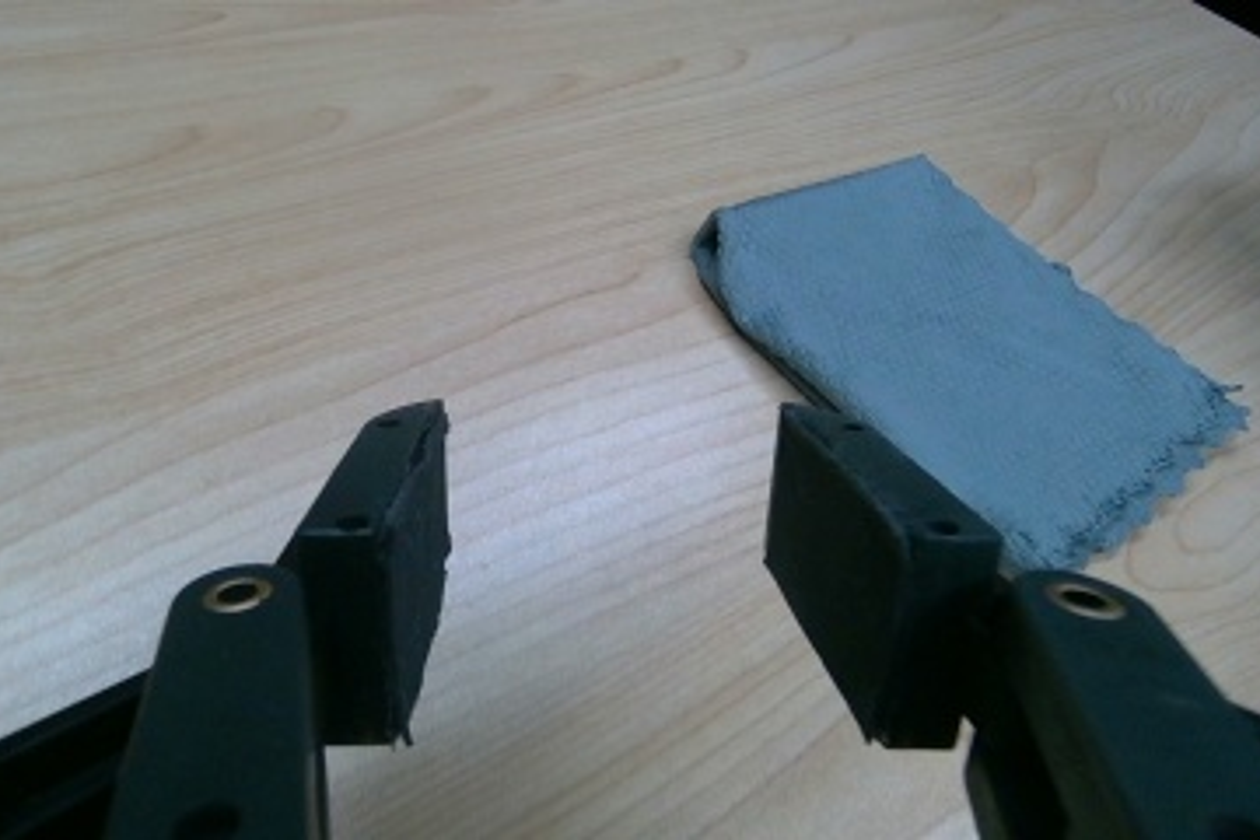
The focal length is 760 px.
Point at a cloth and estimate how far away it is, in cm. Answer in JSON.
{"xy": [939, 334], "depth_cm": 21.4}
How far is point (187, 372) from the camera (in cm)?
16.6
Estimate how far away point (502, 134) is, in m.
0.240
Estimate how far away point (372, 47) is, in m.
0.259
